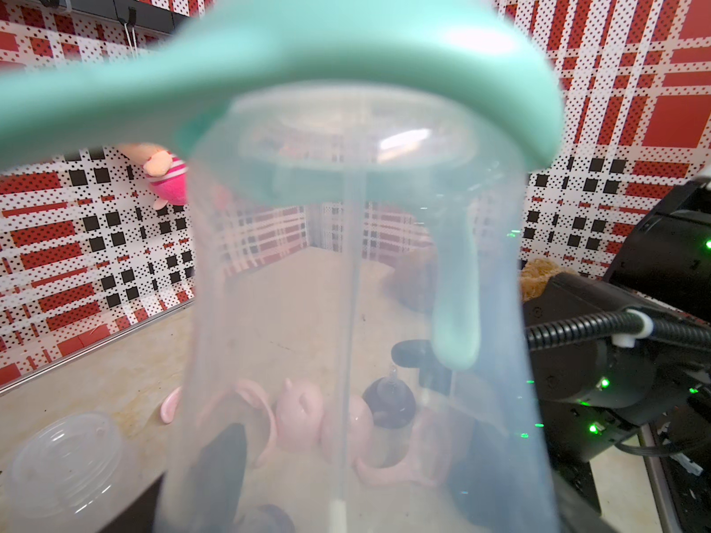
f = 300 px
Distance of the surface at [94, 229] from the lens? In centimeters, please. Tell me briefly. The depth of the surface at [94, 229] is 49.5 cm.
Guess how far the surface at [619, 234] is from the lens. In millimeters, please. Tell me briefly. In camera coordinates, the surface at [619, 234] has a depth of 551 mm.
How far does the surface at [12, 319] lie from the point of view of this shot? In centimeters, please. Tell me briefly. In camera coordinates, the surface at [12, 319] has a depth of 44.0 cm.
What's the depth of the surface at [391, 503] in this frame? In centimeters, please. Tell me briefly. The depth of the surface at [391, 503] is 6.2 cm.
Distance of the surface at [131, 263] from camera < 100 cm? Yes
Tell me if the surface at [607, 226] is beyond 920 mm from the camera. No
